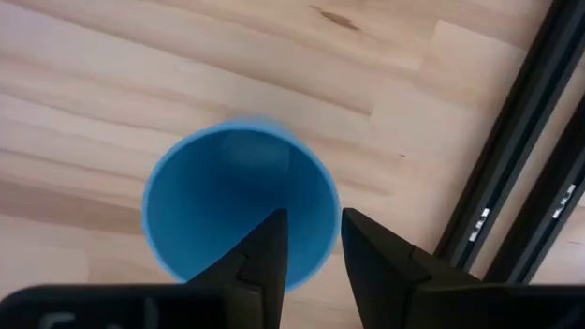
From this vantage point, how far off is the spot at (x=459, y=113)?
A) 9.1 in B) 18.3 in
A
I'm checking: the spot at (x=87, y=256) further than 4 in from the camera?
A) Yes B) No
A
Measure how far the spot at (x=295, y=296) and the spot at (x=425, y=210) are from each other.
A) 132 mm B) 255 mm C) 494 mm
A
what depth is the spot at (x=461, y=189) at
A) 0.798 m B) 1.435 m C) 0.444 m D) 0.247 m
D
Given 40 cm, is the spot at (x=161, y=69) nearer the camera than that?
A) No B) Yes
B
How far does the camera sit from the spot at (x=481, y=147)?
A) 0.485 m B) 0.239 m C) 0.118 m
B
